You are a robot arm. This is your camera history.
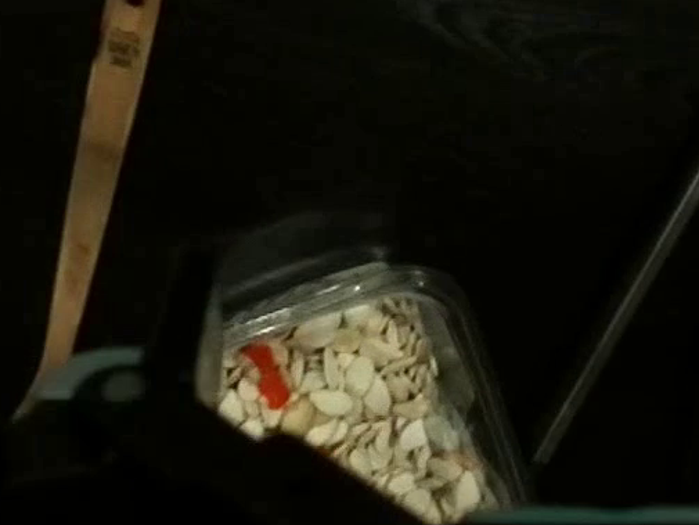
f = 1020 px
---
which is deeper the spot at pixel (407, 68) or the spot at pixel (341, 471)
the spot at pixel (407, 68)
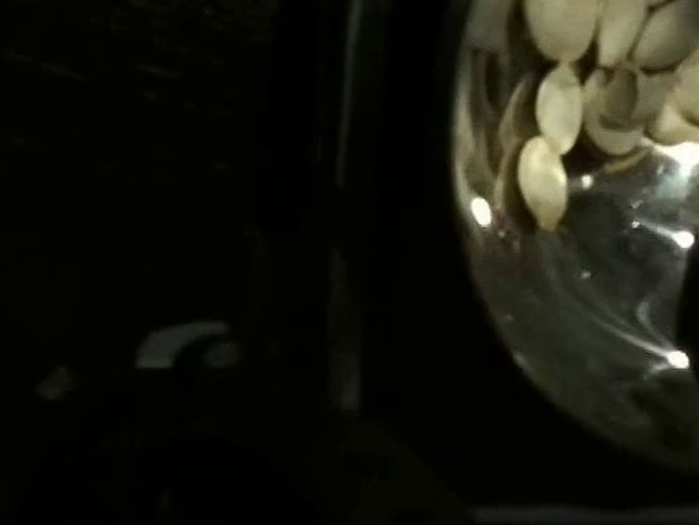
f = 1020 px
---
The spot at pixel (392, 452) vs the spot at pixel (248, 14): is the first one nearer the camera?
yes
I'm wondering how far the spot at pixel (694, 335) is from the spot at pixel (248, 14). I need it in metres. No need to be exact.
0.10 meters
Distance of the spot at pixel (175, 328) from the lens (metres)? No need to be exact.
0.21 meters
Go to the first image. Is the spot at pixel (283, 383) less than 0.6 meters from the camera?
yes
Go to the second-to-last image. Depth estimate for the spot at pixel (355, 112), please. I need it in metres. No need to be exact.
0.47 meters
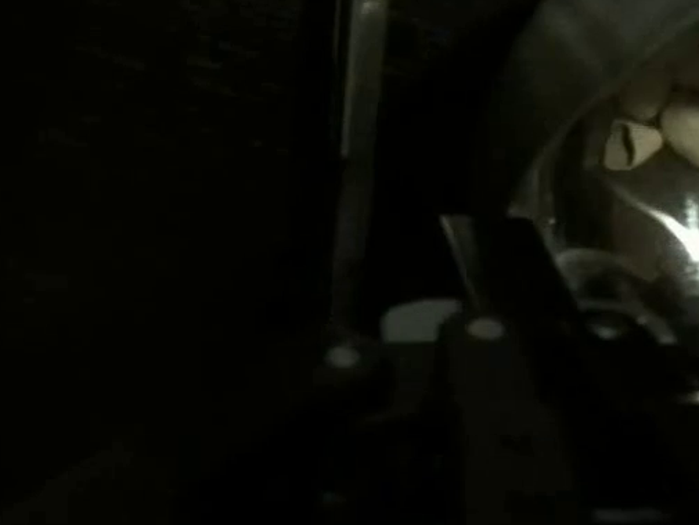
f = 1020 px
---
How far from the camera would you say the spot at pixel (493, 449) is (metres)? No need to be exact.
0.10 meters
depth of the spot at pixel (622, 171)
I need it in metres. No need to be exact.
0.22 meters
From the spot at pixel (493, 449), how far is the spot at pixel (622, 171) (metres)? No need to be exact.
0.13 meters
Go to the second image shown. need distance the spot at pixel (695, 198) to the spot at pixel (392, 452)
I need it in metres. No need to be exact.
0.13 meters
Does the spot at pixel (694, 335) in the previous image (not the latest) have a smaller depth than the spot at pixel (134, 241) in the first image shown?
yes
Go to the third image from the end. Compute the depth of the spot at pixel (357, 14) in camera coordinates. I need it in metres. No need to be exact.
0.45 meters
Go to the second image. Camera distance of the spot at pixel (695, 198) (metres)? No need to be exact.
0.20 meters
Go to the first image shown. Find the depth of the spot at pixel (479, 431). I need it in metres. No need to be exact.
0.49 meters
